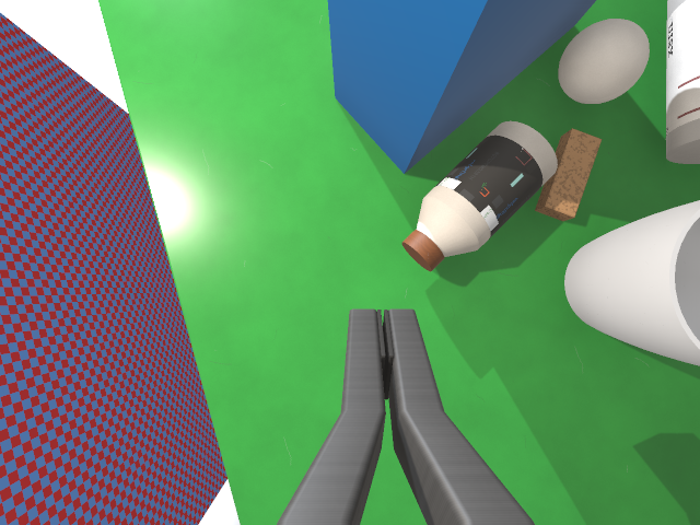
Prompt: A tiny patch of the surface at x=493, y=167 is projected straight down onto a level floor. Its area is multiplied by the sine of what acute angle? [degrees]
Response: around 73 degrees

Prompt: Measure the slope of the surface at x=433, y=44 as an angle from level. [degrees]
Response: around 90 degrees

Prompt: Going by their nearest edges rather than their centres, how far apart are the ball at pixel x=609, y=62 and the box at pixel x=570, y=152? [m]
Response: around 0.02 meters

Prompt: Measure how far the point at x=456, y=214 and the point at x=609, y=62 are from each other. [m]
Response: around 0.15 meters

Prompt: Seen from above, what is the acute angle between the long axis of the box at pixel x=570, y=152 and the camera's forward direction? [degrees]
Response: around 20 degrees

